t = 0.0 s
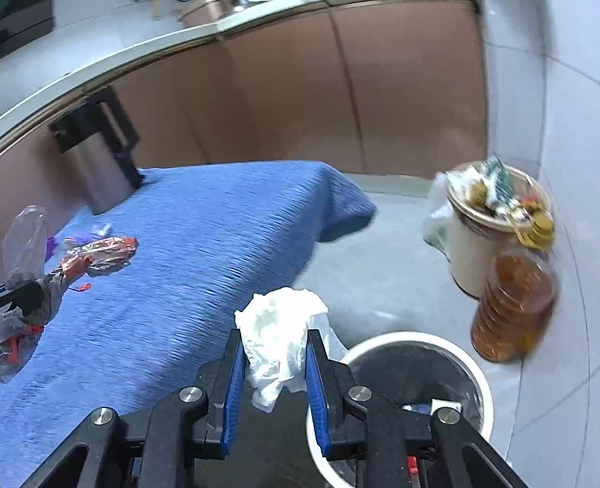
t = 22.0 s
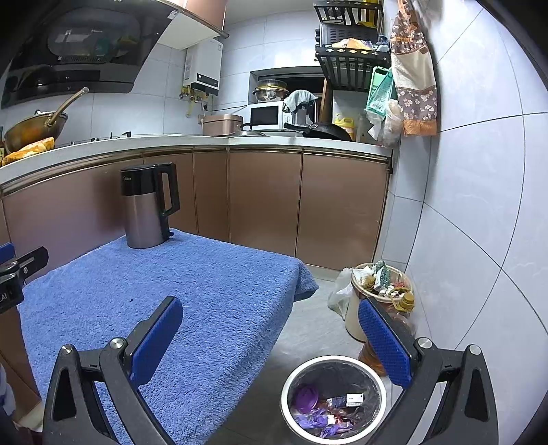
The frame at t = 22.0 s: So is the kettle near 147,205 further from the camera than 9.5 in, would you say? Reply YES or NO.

YES

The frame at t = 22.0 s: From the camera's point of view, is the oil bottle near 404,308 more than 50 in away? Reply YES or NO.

NO

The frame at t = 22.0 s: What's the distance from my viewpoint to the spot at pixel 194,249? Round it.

22 in

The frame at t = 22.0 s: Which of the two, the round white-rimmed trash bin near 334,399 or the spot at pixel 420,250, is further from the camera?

The spot at pixel 420,250

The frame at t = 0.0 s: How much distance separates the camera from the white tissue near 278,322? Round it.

5 in

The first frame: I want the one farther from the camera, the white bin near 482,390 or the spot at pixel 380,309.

The spot at pixel 380,309

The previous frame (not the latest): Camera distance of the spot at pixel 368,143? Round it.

40 in

